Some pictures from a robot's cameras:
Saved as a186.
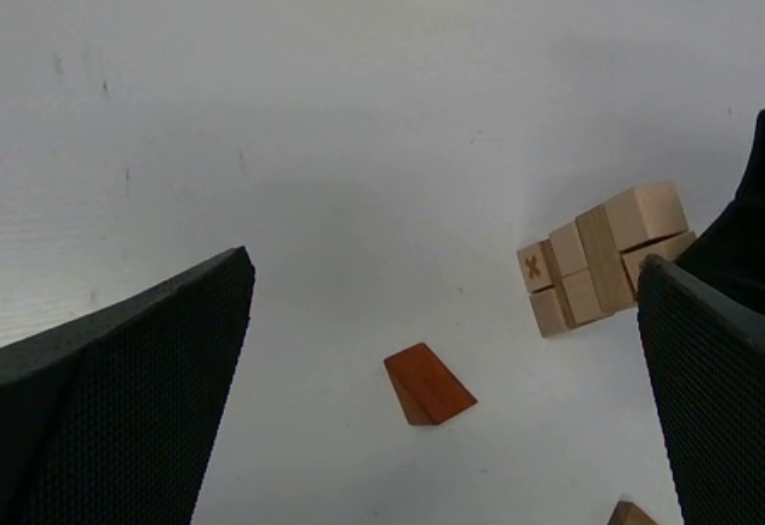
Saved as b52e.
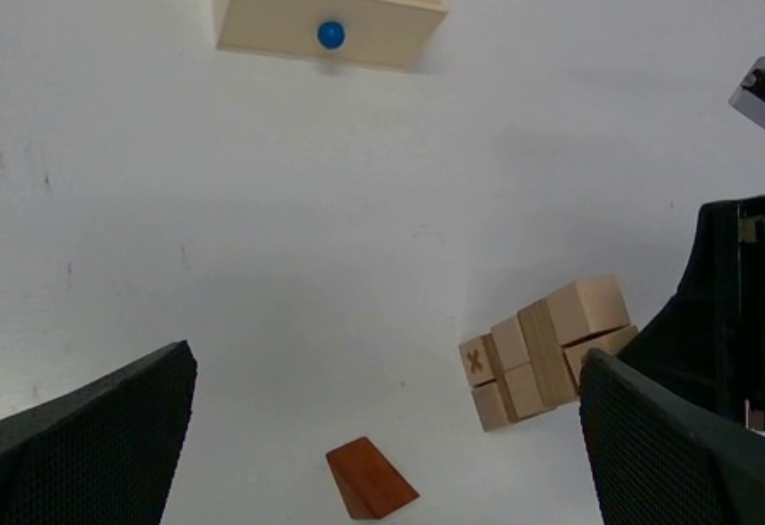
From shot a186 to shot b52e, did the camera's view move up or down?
Up.

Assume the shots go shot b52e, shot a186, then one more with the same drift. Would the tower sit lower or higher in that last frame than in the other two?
Higher.

